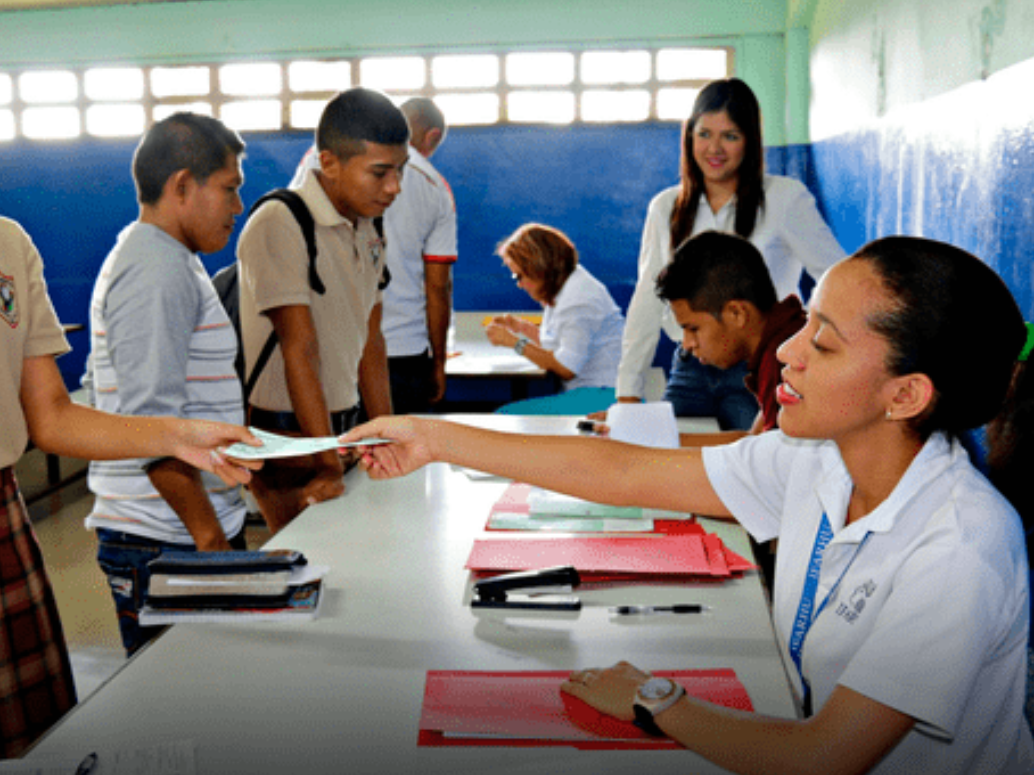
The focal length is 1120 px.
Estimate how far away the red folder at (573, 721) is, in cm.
121.6
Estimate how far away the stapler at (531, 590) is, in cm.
158.5
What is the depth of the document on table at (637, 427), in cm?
215.0
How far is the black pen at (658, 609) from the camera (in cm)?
154.0
